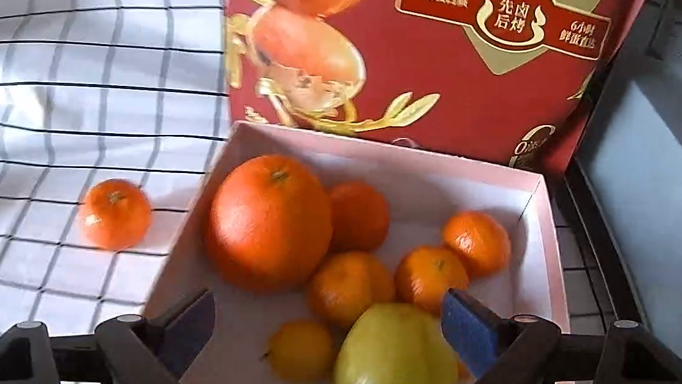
> Compute the depth of the pink box @ [545, 240] in camera coordinates.
Options: 110 mm | 238 mm
238 mm
> How wide is the big orange @ [269, 221] where the fingers would close on it?
Options: 64 mm | 130 mm | 184 mm | 91 mm
64 mm
> How far do you reckon the yellow-green fruit @ [392, 372] is from the pink box @ [545, 240]?
Options: 121 mm | 30 mm | 15 mm | 60 mm
121 mm
> In terms of distance to the camera, which is greater: the yellow-green fruit @ [392, 372] or the big orange @ [269, 221]?
Options: the yellow-green fruit | the big orange
the big orange
